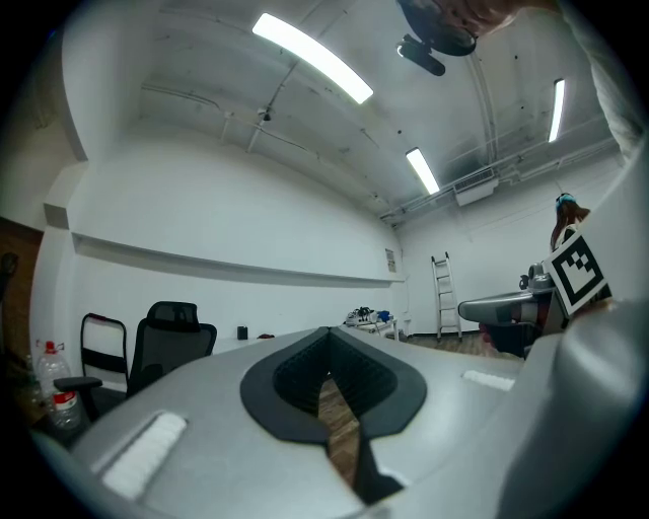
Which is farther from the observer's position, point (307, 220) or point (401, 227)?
point (401, 227)

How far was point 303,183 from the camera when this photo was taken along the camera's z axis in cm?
117.8

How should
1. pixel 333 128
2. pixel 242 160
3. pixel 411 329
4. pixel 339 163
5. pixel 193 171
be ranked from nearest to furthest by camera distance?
pixel 193 171
pixel 242 160
pixel 333 128
pixel 339 163
pixel 411 329

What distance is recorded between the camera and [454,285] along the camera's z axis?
217.2cm

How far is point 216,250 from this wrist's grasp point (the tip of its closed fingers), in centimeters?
77.9

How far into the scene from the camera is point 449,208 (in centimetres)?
240.4

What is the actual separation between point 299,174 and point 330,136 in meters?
0.519

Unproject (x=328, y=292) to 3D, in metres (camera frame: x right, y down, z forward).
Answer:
(0.018, 0.257, 1.065)

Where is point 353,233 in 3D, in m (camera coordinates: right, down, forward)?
(0.262, -0.212, 1.414)

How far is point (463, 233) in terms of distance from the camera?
2.202m

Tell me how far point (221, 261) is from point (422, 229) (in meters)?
3.164

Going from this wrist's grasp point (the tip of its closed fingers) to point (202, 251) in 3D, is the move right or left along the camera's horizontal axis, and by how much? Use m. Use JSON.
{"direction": "left", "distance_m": 0.593}

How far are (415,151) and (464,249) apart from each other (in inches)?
76.41

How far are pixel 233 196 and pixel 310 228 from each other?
0.549 metres

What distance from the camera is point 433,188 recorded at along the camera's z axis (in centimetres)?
190.9

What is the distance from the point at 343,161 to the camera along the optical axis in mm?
1540

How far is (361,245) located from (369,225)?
0.355m

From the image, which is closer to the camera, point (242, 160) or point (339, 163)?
point (242, 160)

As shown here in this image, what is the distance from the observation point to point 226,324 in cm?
61.5

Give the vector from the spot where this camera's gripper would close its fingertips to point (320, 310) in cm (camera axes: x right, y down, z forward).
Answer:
(-3.8, 31.0, 87.5)

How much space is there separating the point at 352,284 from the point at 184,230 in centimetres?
117.6

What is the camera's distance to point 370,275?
1.424 meters

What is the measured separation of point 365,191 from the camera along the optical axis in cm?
158.2

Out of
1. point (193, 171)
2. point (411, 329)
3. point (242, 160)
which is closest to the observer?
point (193, 171)

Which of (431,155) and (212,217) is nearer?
(212,217)

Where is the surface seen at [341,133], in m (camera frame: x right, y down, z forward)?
(0.147, -1.149, 1.203)

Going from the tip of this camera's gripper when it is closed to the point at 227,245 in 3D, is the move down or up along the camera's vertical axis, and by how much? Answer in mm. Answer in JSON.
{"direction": "up", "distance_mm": 106}
